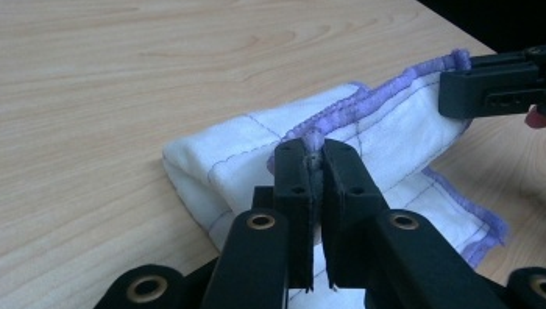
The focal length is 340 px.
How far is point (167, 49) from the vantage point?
24.2 centimetres

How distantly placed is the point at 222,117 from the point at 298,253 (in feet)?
0.467

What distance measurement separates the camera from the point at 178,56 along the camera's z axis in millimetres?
238

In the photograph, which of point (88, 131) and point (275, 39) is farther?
point (275, 39)

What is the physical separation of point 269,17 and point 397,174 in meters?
0.231

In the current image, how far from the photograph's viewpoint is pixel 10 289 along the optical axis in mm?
121

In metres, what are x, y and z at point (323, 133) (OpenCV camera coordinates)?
(0.016, -0.006, 0.104)

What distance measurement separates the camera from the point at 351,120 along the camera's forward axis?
0.114 m

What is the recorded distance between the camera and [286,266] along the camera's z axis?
0.202 ft

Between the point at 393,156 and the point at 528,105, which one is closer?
the point at 393,156

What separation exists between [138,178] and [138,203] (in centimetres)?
1.4

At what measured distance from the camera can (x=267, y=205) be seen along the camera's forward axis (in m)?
0.088

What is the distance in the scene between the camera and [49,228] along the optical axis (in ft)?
0.455

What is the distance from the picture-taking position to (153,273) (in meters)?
0.061

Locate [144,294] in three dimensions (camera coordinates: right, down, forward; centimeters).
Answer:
(-2.3, 2.4, 5.9)

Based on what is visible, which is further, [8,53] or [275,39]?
[275,39]

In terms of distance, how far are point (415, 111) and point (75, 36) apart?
21.5cm

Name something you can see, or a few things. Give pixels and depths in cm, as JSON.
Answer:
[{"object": "purple hem", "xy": [356, 102], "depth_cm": 11.8}]
